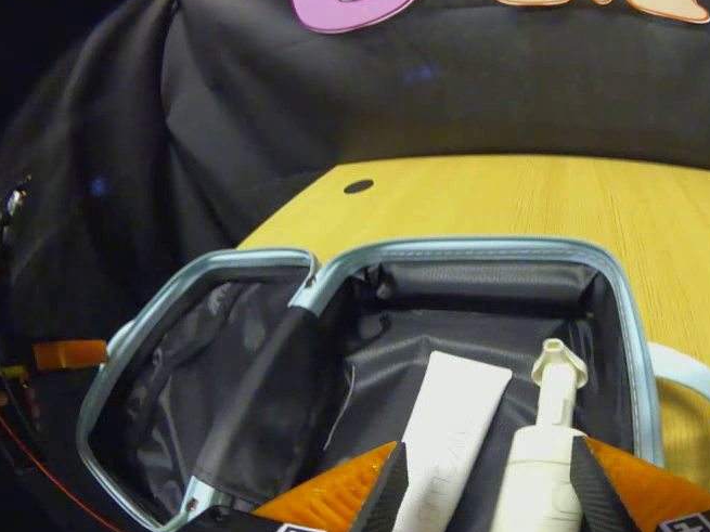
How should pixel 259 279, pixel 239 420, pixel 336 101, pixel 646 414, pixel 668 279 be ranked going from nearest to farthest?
pixel 646 414, pixel 239 420, pixel 668 279, pixel 259 279, pixel 336 101

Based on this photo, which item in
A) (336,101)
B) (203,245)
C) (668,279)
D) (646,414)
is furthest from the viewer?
(203,245)

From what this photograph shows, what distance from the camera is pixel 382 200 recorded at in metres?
0.548

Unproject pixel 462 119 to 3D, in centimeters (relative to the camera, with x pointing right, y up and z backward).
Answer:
(16.7, 30.1, -55.2)

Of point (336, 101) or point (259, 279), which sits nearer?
point (259, 279)

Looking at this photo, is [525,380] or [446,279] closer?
[525,380]

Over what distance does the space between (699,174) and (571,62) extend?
12.92 inches

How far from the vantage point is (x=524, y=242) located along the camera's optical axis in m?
0.243

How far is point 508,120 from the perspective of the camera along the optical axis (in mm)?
514

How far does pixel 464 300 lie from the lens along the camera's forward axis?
27.5 cm

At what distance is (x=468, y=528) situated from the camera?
0.480ft

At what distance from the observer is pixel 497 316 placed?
0.266m

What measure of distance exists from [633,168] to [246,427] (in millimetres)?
658

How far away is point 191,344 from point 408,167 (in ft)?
1.631

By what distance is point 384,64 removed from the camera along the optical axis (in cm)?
53.1

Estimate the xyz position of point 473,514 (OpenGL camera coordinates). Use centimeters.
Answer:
(5.6, -17.2, -15.3)

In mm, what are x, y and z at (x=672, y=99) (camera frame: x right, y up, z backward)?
(494, 369, -348)

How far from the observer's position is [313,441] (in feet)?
0.738

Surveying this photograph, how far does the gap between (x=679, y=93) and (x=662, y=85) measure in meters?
0.036

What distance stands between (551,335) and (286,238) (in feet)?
1.429

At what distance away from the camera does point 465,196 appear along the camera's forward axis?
0.473 meters

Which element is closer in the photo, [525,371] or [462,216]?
[525,371]

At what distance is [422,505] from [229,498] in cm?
12.4
